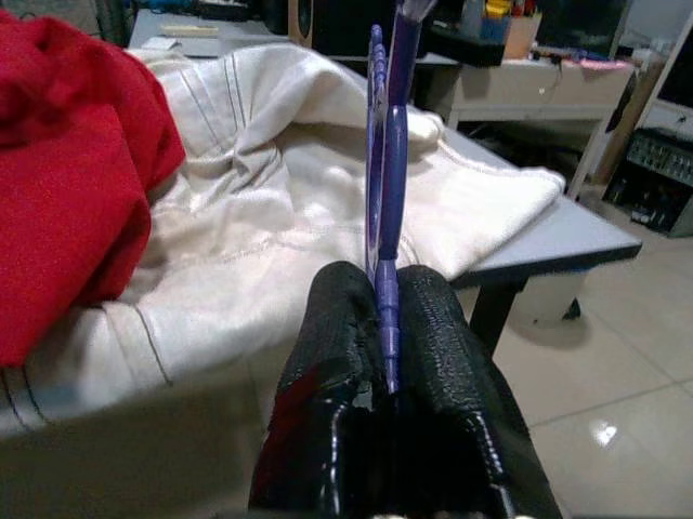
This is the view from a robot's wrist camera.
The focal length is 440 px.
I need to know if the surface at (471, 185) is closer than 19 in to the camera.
Yes
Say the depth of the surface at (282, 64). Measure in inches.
The surface at (282, 64) sits about 13 in away.
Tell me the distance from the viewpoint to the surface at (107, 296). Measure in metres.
Looks like 0.19 m.
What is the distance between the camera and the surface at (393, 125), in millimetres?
Around 73 mm.
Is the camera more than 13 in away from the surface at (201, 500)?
Yes
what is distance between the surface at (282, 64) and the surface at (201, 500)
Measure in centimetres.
I'd say 80 cm.
